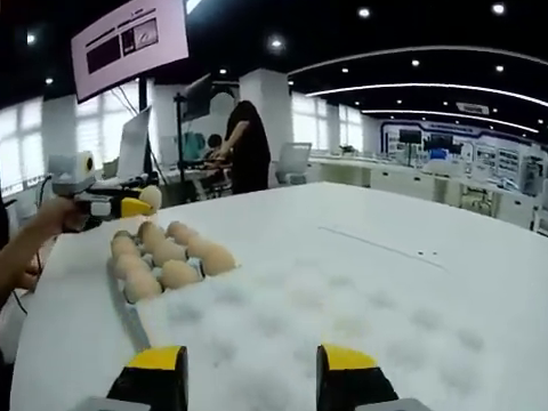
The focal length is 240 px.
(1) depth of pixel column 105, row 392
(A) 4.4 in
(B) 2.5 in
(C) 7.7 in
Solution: (A)
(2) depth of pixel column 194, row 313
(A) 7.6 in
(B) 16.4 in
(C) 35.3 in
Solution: (A)
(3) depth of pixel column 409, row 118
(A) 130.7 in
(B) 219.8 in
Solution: (B)
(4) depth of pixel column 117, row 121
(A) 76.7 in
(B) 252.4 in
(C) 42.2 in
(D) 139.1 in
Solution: (D)
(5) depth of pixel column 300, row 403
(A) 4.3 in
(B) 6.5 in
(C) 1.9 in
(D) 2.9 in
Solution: (A)
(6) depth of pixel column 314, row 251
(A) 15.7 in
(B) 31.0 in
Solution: (A)
